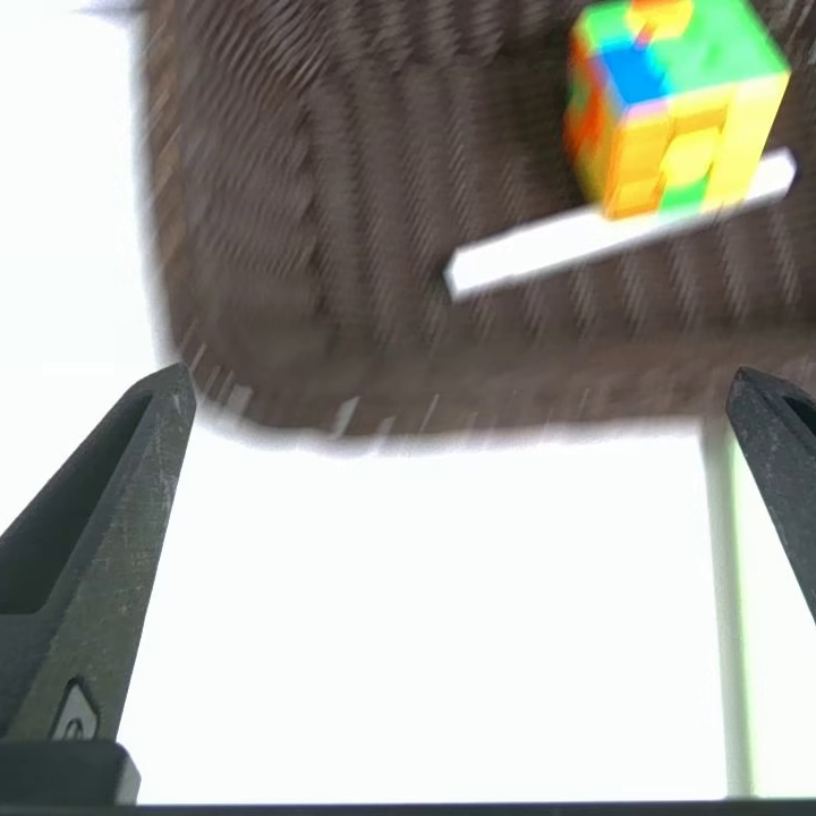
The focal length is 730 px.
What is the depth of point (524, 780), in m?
0.299
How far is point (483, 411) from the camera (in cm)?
22.2
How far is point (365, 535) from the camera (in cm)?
31.2
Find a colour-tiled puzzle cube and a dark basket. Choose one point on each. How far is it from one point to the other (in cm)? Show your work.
Colour-tiled puzzle cube: at (679, 66), depth ≈ 26.6 cm
Dark basket: at (356, 151), depth ≈ 32.2 cm
Difference across the image ≈ 12.2 cm
Depth difference = 32.2 - 26.6 = 5.6 cm
Distance = sqrt(difference across the image^2 + depth difference^2) = sqrt(12.2^2 + 5.6^2) = 13.4 cm
